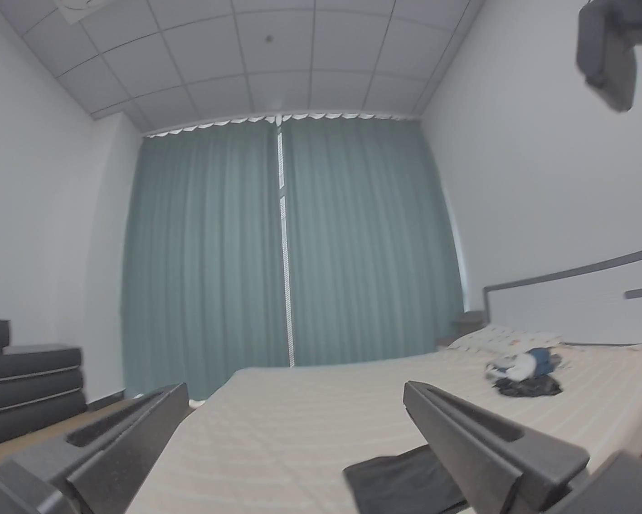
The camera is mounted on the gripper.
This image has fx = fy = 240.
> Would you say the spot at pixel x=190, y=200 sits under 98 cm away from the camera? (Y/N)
N.
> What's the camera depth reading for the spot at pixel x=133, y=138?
Approximately 199 cm.
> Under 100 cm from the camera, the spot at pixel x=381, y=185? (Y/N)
N.
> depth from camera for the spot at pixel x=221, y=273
Approximately 194 cm.
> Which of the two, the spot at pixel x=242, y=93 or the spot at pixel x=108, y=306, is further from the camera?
The spot at pixel x=242, y=93.
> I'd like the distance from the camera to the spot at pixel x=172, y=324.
Approximately 179 cm.
